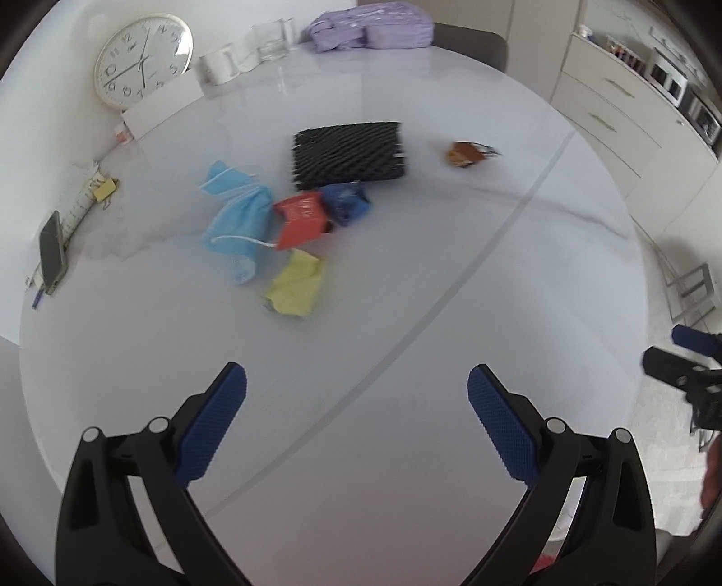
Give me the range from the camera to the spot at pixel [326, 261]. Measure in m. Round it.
Maybe 0.24 meters.

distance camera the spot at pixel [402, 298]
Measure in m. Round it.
It's about 0.22 meters away.

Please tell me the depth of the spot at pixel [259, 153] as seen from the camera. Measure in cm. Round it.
The spot at pixel [259, 153] sits about 32 centimeters away.

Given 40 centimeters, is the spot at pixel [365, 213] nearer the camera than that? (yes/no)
Yes

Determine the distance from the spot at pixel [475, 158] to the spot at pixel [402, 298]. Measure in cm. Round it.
19 centimeters

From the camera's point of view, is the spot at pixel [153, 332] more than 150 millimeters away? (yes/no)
Yes

